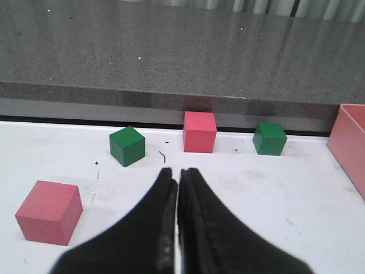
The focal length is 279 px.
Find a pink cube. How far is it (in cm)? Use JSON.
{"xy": [200, 132], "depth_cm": 53.6}
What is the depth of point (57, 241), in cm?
38.9
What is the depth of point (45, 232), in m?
0.378
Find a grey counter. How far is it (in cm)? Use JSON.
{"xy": [170, 52], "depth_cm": 72.2}
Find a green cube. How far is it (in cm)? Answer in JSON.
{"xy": [127, 146], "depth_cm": 49.6}
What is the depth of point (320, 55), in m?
0.799
